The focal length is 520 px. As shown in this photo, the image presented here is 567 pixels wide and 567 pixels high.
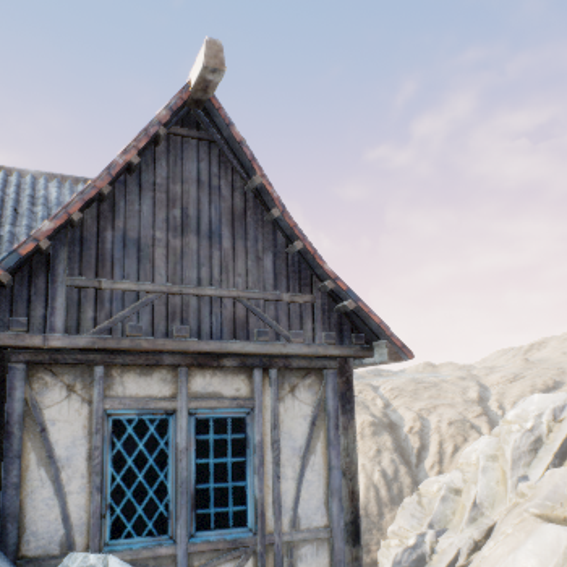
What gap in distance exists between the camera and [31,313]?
4701 mm

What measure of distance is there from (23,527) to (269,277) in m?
3.54

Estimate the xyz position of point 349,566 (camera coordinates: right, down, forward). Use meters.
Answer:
(0.73, 3.21, 5.69)

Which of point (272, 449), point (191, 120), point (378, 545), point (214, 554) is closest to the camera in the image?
point (214, 554)

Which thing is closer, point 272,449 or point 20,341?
point 20,341

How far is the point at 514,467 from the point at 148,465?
1184 inches

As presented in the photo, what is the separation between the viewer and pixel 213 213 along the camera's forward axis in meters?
5.80

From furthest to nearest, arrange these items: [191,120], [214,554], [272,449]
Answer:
[191,120]
[272,449]
[214,554]

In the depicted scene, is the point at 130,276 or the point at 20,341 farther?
the point at 130,276

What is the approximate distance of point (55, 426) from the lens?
4.70 meters

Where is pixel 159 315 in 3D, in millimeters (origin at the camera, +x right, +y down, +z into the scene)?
(-1299, 340, 5250)

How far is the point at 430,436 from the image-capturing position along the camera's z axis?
41.6 m

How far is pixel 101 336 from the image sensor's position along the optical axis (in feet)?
16.0

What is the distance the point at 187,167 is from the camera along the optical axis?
5.79 meters

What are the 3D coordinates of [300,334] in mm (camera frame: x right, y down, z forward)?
(166, 597, 5868)

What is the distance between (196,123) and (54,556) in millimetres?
4722

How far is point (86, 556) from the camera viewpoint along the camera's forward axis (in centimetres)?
335

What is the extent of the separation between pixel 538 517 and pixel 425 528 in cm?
627

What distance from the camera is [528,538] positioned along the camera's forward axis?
985 inches

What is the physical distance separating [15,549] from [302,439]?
3095 millimetres

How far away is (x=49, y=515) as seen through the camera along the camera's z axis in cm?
448

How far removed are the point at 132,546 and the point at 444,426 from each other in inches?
1611

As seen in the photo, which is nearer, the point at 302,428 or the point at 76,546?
the point at 76,546
